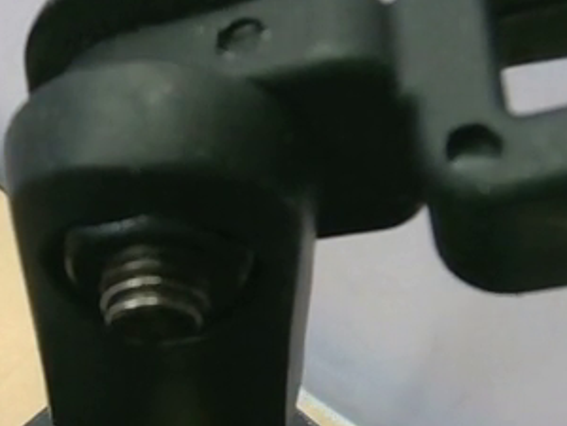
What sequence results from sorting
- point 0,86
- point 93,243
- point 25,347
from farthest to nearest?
point 0,86
point 25,347
point 93,243

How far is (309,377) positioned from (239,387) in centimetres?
41.6

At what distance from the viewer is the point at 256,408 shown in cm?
8.0

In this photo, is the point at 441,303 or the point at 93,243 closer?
the point at 93,243

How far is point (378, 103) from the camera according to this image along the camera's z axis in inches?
2.88

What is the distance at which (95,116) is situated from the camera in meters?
0.064

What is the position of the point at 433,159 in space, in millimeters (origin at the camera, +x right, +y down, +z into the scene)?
(12, -4, 70)

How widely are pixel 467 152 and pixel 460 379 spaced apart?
14.00 inches

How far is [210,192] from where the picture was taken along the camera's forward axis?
6.4 cm

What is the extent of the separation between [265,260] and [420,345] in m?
0.354

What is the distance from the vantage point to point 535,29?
0.090 metres

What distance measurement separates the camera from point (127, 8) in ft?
0.253

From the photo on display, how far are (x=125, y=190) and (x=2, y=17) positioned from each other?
44.2 cm

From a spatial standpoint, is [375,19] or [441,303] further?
[441,303]

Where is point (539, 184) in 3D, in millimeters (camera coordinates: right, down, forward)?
(20, -2, 67)

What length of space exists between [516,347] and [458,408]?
7.1 centimetres

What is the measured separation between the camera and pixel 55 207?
6.5 cm

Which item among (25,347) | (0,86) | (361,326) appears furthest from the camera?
(0,86)

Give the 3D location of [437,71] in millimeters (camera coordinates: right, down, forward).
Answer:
(13, -12, 74)

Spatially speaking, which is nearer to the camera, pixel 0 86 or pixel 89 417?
pixel 89 417

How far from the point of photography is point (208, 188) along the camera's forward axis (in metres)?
0.064

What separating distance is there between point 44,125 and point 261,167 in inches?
0.70

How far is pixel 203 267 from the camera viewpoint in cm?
6.7
